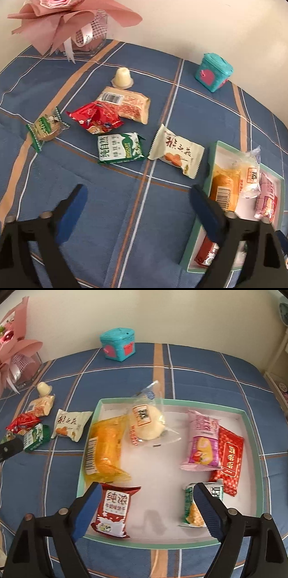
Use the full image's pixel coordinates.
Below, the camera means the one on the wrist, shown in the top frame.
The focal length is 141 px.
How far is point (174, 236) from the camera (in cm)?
18.4
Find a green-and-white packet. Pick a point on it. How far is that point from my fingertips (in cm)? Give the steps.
Where the fingertips would meet: pixel (137, 184), depth ≈ 13.1 cm
Green-and-white packet: pixel (120, 148), depth ≈ 20.4 cm
Forward = object depth - fingertip depth = 20.4 - 13.1 = 7.3 cm
Right of the fingertips ≈ -2.5 cm
Down from the fingertips ≈ -3.3 cm
Straight-line distance = sqrt(forward^2 + right^2 + down^2) = sqrt(7.3^2 + (-2.5)^2 + (-3.3)^2) = 8.4 cm
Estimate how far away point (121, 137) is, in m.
0.211
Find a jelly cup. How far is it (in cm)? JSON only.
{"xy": [123, 78], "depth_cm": 26.7}
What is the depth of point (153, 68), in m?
0.325
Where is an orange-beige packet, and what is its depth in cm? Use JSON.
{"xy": [127, 104], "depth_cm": 22.8}
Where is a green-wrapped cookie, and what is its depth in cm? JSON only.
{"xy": [47, 128], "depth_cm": 20.5}
